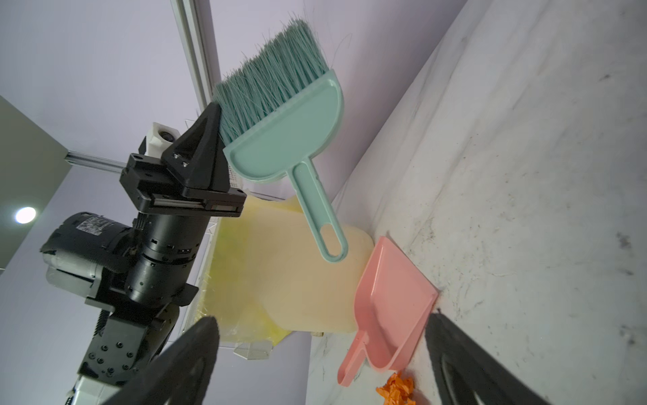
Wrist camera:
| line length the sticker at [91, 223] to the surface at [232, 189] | 140mm |
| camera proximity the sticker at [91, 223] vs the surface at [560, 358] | The surface at [560, 358] |
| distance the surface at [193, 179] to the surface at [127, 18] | 388mm |
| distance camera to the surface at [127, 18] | 390mm |
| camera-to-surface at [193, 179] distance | 210mm |
